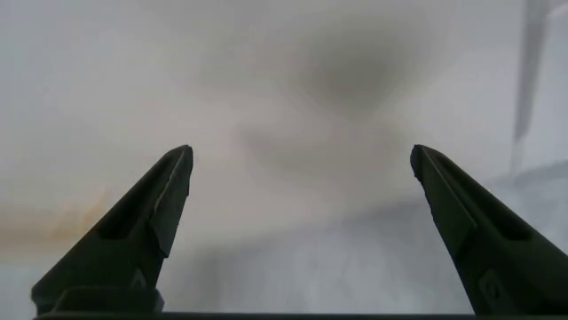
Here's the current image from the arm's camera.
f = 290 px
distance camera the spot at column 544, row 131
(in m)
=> 0.258 metres
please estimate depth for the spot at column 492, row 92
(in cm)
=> 19.8 centimetres
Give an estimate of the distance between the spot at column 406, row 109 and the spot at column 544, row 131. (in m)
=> 0.156 metres
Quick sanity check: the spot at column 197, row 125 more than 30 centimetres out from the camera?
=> nope
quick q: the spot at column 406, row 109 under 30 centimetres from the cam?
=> yep
